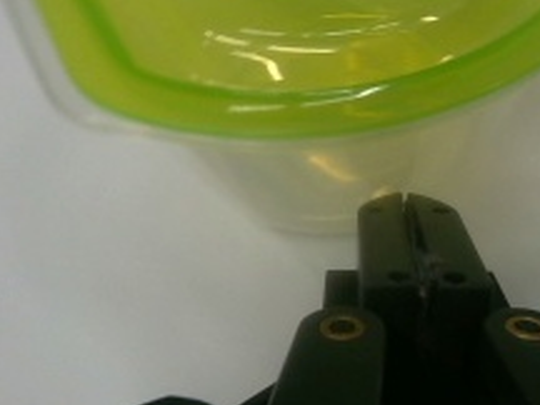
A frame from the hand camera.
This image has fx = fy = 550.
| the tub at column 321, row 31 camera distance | 16 cm |
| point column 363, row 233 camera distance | 9 cm |
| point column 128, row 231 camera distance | 14 cm |
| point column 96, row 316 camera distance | 13 cm |
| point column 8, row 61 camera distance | 18 cm |
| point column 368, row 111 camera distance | 13 cm |
